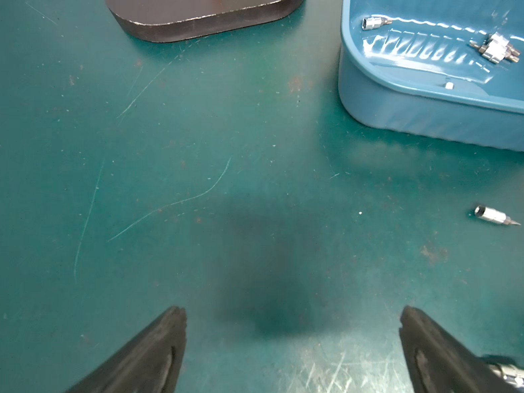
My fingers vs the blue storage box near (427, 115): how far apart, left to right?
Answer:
100 mm right
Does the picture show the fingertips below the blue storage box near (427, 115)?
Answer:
yes
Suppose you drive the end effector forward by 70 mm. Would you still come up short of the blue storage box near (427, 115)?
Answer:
yes
